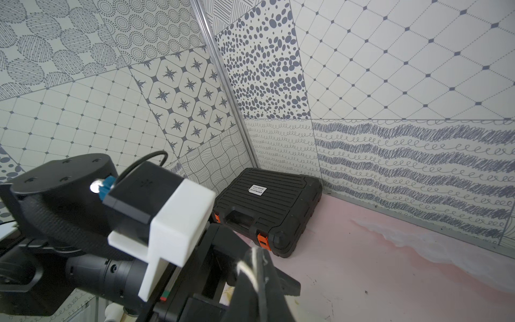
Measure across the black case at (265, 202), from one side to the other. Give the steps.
True size ≈ 27.2 cm
Opposite edges: (248, 237), (281, 172)
Size in the image = √((281 - 248)² + (237 - 172)²) = 73 px
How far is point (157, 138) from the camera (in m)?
0.679
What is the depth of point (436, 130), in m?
0.376
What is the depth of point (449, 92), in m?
0.334
